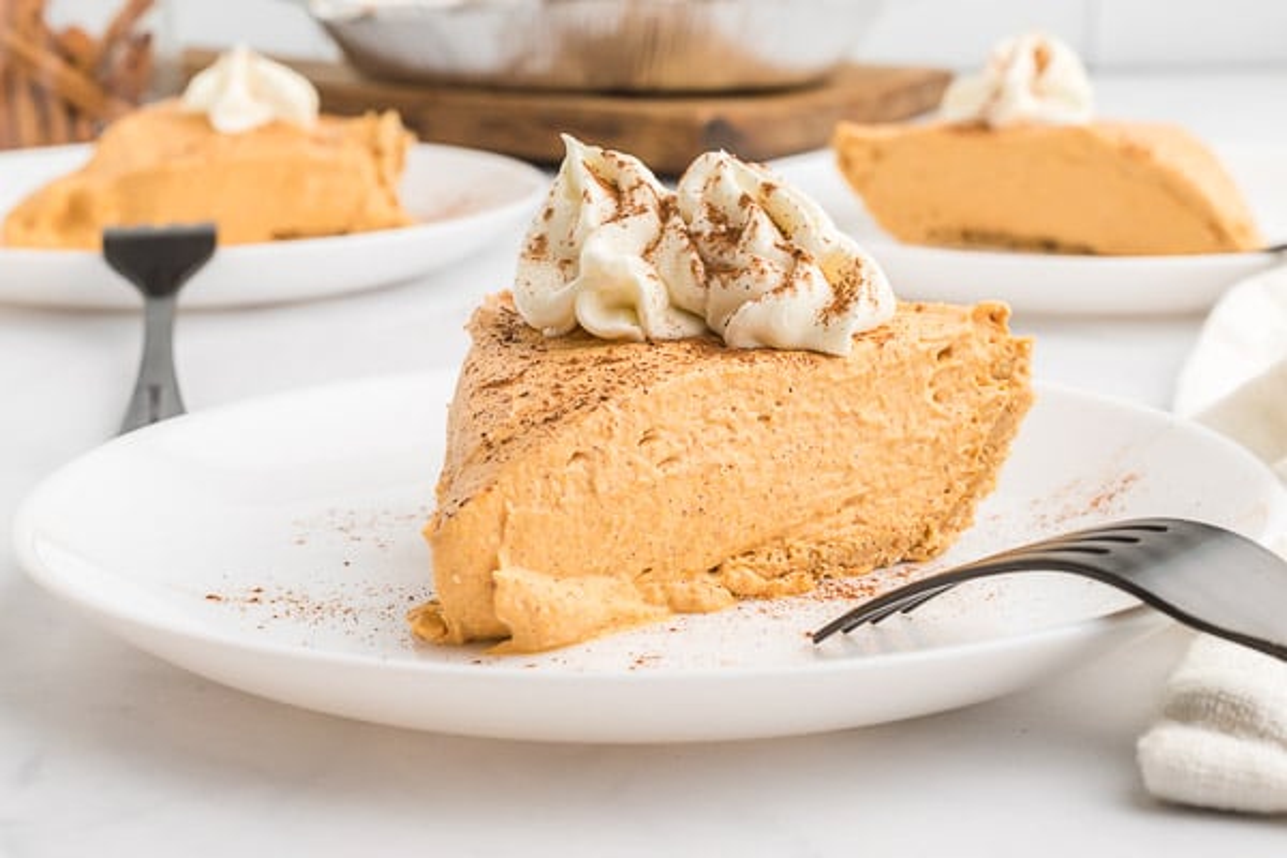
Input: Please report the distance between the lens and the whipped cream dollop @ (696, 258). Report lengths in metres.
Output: 0.528
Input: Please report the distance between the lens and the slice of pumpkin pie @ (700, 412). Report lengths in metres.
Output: 0.515
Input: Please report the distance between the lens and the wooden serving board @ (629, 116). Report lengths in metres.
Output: 0.903
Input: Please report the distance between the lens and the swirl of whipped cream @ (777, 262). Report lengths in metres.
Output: 0.528
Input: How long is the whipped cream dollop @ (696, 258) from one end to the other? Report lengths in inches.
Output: 2.5
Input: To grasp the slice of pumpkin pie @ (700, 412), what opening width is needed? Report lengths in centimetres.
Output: 7.9
